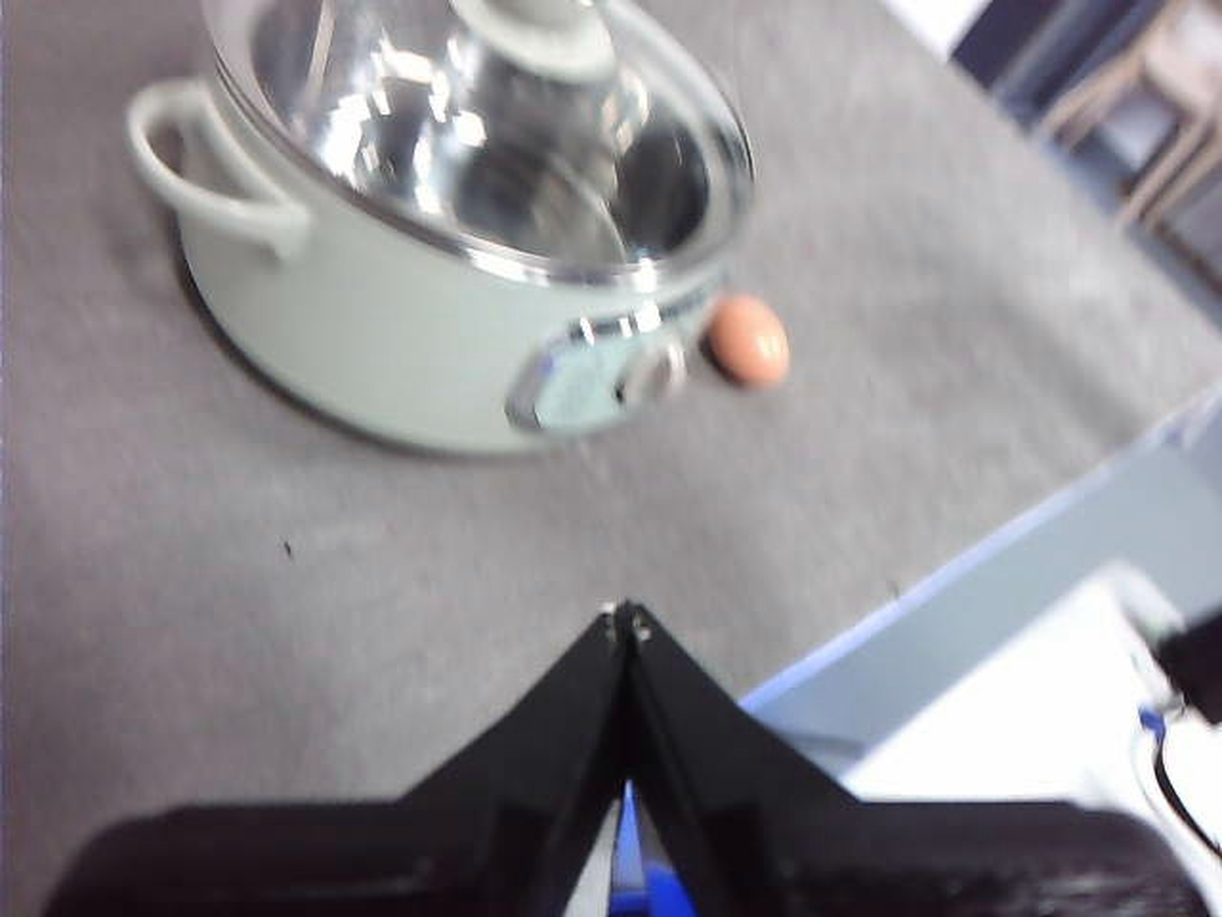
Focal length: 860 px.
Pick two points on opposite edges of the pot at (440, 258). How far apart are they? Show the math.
Real size ≈ 23.8 cm
Opposite edges: (180, 226), (737, 226)
Size in pixels = 737 - 180 = 557 px
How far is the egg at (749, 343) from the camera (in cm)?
52.4
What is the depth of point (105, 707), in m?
0.301
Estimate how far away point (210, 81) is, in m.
0.308
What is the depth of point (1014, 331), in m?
0.714
